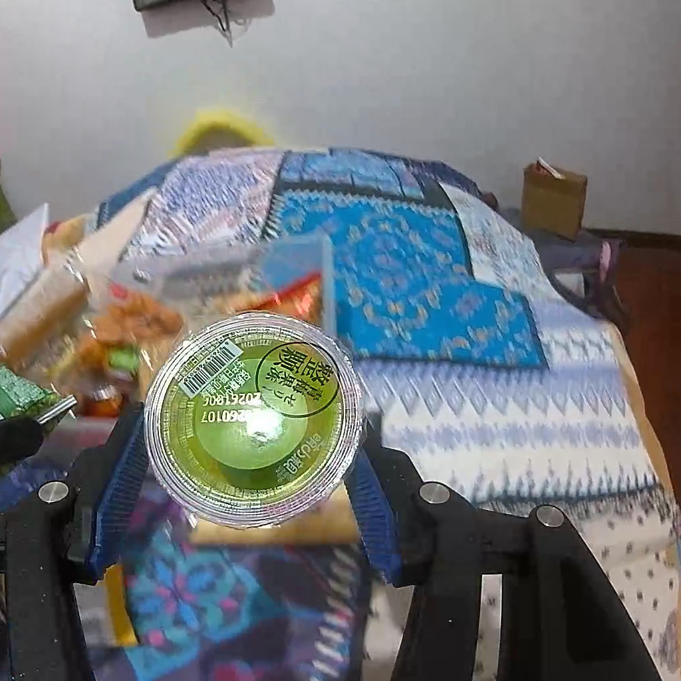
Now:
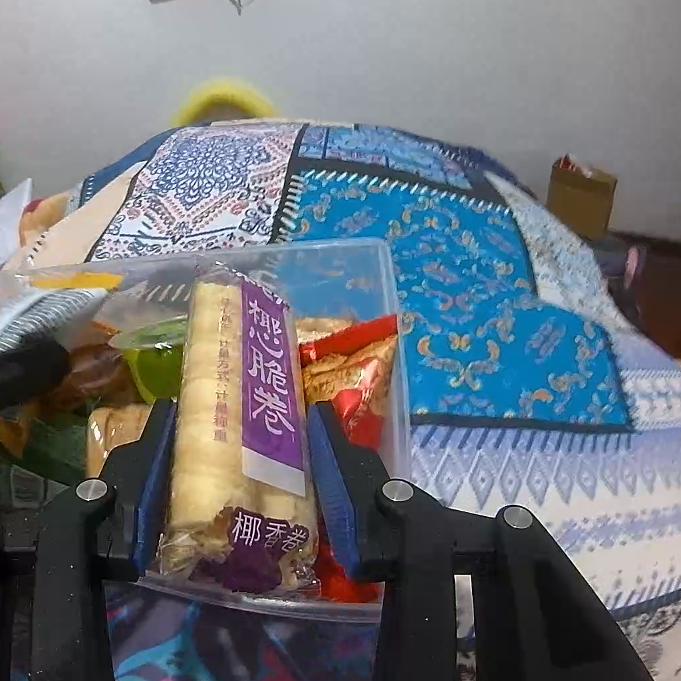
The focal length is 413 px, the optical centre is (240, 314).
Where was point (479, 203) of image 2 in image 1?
[427, 208]
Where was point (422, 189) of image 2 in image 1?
[380, 201]
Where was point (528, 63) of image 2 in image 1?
[499, 76]
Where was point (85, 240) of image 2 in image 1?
[112, 253]
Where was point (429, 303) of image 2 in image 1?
[374, 282]
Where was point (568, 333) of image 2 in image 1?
[489, 300]
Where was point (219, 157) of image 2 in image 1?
[217, 182]
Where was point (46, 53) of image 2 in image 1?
[53, 85]
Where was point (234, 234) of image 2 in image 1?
[231, 243]
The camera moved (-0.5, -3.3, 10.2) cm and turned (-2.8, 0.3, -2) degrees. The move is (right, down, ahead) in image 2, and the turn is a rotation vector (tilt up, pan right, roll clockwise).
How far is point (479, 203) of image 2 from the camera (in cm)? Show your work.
Match in image 1: (427, 208)
Lens distortion: too large to triangulate
Estimated depth ≈ 34.4 cm
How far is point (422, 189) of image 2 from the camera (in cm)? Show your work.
Match in image 1: (380, 201)
Lens distortion: too large to triangulate
Estimated depth ≈ 35.3 cm
